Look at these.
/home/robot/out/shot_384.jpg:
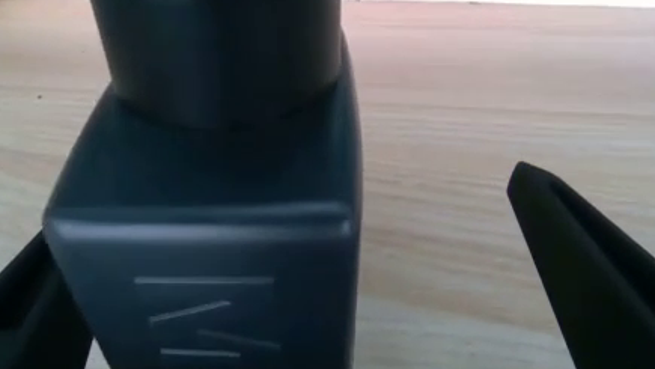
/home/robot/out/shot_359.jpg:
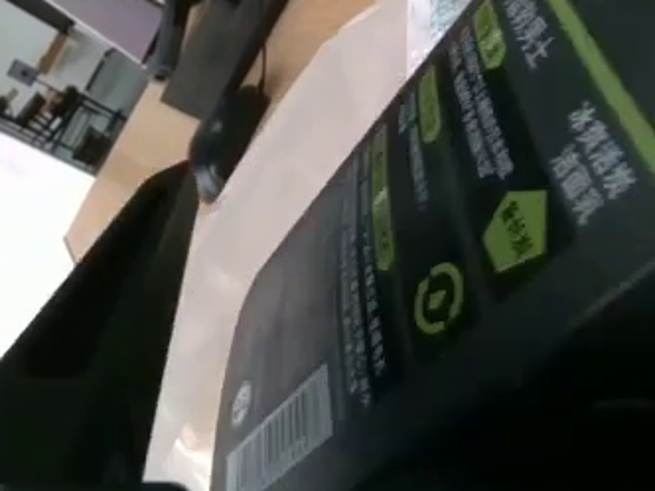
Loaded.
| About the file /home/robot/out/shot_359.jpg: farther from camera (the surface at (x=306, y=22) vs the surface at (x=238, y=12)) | surface at (x=238, y=12) |
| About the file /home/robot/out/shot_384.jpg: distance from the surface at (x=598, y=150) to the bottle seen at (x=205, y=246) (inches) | 9.2 |
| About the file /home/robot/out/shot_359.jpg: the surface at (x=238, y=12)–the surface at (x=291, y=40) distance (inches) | 4.9 |
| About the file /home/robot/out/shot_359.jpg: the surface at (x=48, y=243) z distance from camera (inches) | 128.4 |
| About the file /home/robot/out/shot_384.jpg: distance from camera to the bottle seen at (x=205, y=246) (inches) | 2.3 |
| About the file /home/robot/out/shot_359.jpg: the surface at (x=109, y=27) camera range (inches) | 43.5 |
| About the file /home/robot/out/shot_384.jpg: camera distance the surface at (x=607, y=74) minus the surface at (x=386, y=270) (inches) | 4.4 |
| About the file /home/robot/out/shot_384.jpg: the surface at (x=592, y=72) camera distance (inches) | 11.8 |
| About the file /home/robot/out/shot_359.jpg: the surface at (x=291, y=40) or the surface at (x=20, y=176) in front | surface at (x=291, y=40) |
